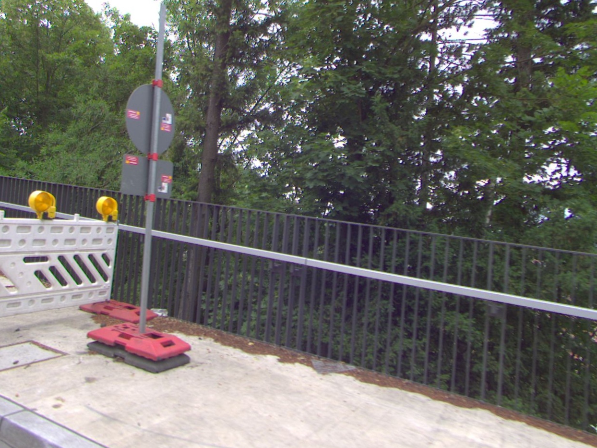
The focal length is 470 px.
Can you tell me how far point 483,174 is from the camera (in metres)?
7.06

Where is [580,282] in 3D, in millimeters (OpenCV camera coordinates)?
(3201, 632, 5643)

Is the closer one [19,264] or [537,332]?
[19,264]

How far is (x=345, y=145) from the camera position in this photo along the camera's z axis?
7.05 m

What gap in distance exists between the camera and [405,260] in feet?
21.8

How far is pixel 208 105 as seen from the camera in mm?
9612

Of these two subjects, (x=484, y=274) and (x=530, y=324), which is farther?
(x=530, y=324)

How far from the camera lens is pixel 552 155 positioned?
932 cm

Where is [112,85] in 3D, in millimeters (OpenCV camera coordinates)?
(-5725, -4097, 14082)

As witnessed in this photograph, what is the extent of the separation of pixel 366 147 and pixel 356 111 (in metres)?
0.57

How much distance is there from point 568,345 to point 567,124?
322 cm

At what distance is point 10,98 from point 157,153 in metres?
19.6

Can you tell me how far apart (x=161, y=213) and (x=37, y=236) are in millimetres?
1550

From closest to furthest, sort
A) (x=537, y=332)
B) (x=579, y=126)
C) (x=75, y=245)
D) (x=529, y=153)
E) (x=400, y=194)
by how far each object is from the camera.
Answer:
(x=75, y=245)
(x=400, y=194)
(x=537, y=332)
(x=579, y=126)
(x=529, y=153)

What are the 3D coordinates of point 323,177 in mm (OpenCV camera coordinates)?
(350, -644, 6859)

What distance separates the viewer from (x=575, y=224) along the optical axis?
20.9ft

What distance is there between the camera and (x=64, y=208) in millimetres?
6692

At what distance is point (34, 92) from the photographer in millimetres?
19480

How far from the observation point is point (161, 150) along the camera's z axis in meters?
4.18

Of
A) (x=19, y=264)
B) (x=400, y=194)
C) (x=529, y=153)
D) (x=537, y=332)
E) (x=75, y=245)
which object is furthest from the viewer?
(x=529, y=153)

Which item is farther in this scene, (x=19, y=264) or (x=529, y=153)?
(x=529, y=153)

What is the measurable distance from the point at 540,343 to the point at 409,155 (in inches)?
124

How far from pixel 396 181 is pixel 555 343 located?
3.08 meters
